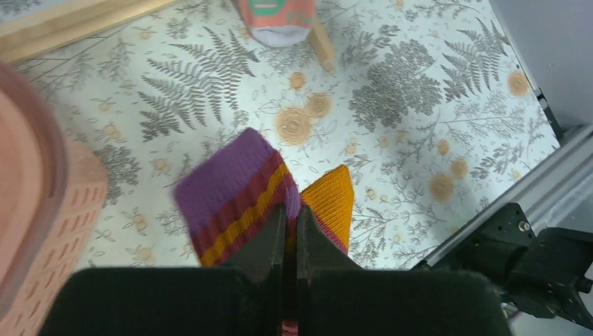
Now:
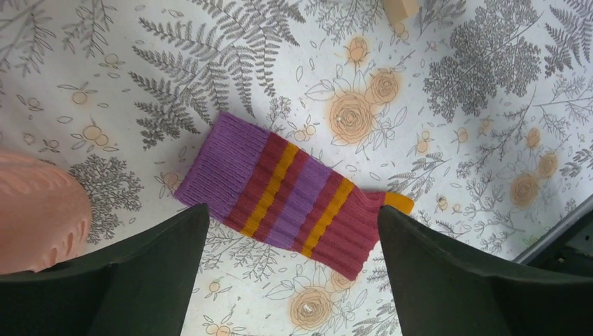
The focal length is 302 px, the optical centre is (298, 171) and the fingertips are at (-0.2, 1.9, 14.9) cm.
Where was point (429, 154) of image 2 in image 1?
[357, 155]
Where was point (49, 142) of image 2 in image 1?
[80, 135]
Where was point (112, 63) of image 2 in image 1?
[127, 85]
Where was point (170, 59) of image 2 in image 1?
[165, 84]
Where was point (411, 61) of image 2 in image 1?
[338, 88]
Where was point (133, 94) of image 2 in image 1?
[139, 106]
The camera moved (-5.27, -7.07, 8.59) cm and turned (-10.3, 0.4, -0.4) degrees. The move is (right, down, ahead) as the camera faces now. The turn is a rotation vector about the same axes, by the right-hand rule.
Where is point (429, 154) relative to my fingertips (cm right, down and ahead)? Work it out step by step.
Match in image 1: (357, 155)
Lens distortion: small
With the camera's turn undone = (357, 155) rotated by (10.3, -0.4, 0.4) degrees = (357, 100)
Parallax in x = 357 - 429 = -72 px
Pixels from centre = 357 - 298 = 59 px
Depth = (focal length * move right - pixels from centre * move ahead) / parallax = (302 * (-5.27) - 59 * 8.59) / (-72) = (-1591.54 - 506.81) / (-72) = -2098.35 / (-72) = 29.1 cm
Right of the camera = (x - centre x) * depth / focal length = (429 - 298) * 29.1 / 302 = 12.6 cm
Down from the camera = (y - centre y) * depth / focal length = (154 - 171) * 29.1 / 302 = -1.6 cm
From the fingertips = (right, down, depth) - fingertips = (12.6, -1.6, 29.1) - (-0.2, 1.9, 14.9) = (12.8, -3.5, 14.2) cm
Between the fingers? no
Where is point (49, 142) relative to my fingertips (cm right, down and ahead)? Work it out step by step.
Match in image 1: (80, 135)
Lens distortion: small
With the camera's turn undone = (80, 135) rotated by (10.3, -0.4, 0.4) degrees = (69, 76)
Parallax in y = 76 - 142 = -66 px
Pixels from centre = 76 - 171 = -95 px
Depth = (focal length * move down - pixels from centre * move ahead) / parallax = (302 * (-7.07) - (-95) * 8.59) / (-66) = (-2135.14 - (-816.05)) / (-66) = -1319.09 / (-66) = 20.0 cm
Right of the camera: about -16.7 cm
Down from the camera: about -1.9 cm
From the fingertips = (right, down, depth) - fingertips = (-16.7, -1.9, 20.0) - (-0.2, 1.9, 14.9) = (-16.5, -3.8, 5.1) cm
Between the fingers? no
